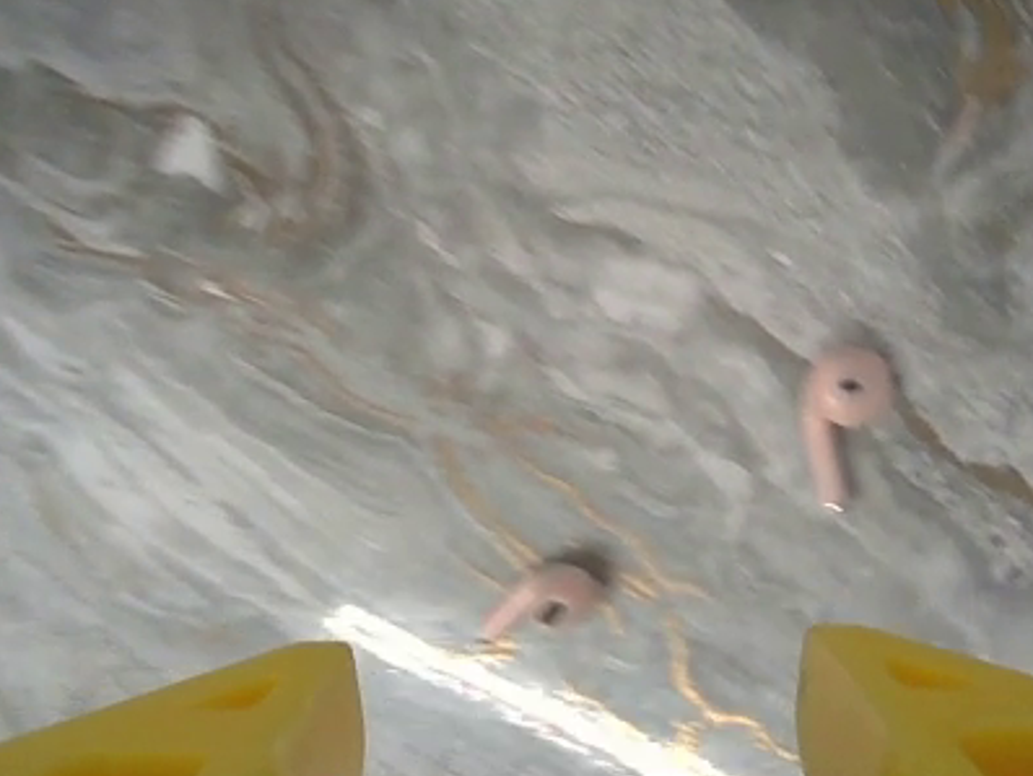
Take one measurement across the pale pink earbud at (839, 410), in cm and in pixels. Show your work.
Actual size ≈ 2.7 cm
Edges: (811, 471), (867, 351)
Apparent size = √((867 - 811)² + (471 - 351)²) = 132 px
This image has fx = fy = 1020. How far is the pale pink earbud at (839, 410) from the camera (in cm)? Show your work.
Depth = focal length · actual size / apparent size = 1020 · 2.7 / 132 = 20.9 cm
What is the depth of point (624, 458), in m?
0.222
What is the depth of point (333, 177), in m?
0.254
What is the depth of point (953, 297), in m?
0.197
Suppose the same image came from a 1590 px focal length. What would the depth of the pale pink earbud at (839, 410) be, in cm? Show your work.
Depth = focal length · actual size / apparent size = 1590 · 2.7 / 132 = 32.5 cm
